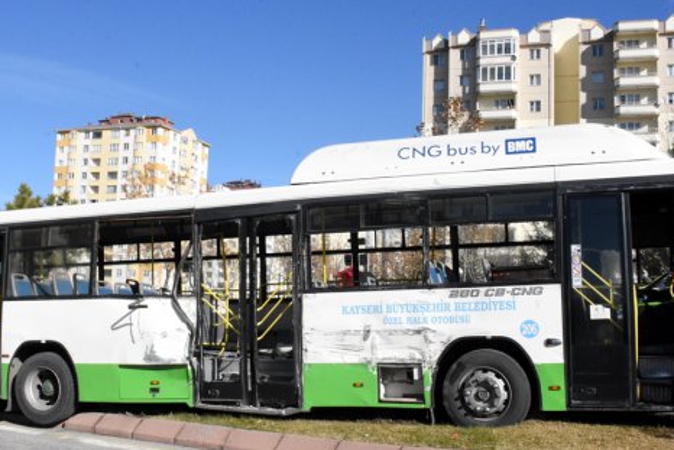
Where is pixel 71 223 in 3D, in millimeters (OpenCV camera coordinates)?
(-3688, -20, 10185)

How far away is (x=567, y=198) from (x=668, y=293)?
1.52 metres

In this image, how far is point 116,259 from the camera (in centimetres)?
1058

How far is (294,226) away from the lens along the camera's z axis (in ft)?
29.9

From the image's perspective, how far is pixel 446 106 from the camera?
29150mm

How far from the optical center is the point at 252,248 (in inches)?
370

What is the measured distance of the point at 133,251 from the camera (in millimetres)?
10628

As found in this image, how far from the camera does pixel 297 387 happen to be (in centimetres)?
883

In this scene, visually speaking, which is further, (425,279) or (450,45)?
(450,45)

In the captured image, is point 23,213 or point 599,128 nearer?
point 599,128

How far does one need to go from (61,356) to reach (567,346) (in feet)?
21.8

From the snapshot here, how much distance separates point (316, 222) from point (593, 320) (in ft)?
11.0

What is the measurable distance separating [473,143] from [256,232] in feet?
9.47

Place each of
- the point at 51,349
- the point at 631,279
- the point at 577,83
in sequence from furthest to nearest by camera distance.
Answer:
the point at 577,83 → the point at 51,349 → the point at 631,279

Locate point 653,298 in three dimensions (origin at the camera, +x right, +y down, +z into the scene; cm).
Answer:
(351, 82, 834)

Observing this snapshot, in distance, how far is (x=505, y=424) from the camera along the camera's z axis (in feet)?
26.3

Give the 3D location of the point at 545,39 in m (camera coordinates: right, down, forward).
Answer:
(21.42, -18.97, 77.41)

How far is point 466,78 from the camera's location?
80.2m

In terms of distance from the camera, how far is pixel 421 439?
755 centimetres

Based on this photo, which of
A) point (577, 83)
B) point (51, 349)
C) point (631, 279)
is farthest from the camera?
point (577, 83)

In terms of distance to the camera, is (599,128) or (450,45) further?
(450,45)

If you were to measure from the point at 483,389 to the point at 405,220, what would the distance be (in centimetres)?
211

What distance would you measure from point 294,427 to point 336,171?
3155 mm
